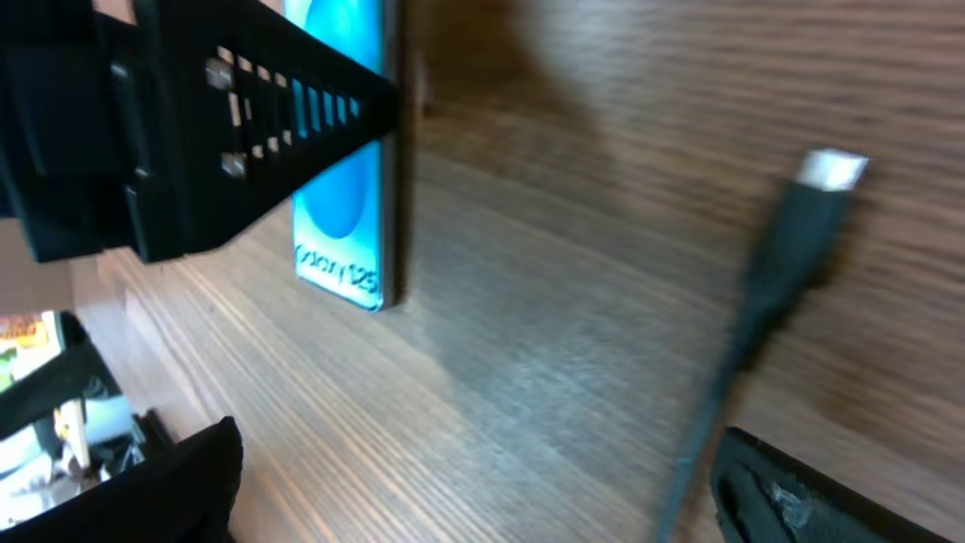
How should I move, left or right, to get my gripper in line with the phone near x=343, y=205? Answer: left
In this camera frame, is the phone near x=343, y=205 above or below where the gripper is pointing, i.e. should it move up or down? Answer: up
